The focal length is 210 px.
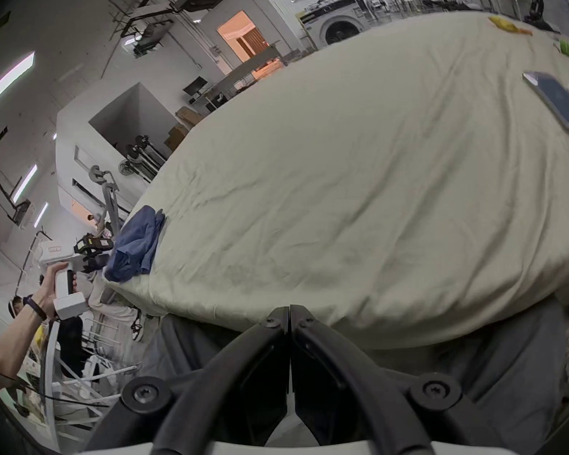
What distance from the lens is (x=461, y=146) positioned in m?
0.14

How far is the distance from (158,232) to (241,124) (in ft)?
1.23

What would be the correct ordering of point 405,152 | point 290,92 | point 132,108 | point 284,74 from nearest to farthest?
1. point 405,152
2. point 290,92
3. point 284,74
4. point 132,108

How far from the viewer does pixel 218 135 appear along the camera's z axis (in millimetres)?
628

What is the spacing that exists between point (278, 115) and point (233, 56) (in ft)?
24.32

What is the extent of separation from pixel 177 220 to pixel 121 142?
293.78 inches

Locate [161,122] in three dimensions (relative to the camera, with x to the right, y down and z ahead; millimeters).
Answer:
(-3558, -2947, 4695)

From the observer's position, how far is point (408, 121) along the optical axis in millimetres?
197

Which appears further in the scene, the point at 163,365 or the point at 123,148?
the point at 123,148

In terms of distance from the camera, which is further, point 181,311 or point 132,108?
point 132,108

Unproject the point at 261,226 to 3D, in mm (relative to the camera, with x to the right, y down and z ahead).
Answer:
(-27, -1, 242)

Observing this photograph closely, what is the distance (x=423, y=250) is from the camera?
128 mm

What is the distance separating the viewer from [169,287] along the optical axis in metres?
0.30

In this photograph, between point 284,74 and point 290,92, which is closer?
point 290,92

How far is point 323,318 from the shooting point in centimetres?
15.1

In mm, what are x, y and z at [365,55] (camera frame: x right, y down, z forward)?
(212, -459, 392)

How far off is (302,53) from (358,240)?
6.84 m

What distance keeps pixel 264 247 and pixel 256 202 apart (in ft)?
0.26

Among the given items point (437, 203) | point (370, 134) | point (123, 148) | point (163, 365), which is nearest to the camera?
point (437, 203)

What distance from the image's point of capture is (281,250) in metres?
0.21

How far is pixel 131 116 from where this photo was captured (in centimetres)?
445.9

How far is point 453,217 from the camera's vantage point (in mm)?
124

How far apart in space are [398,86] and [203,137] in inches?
29.85
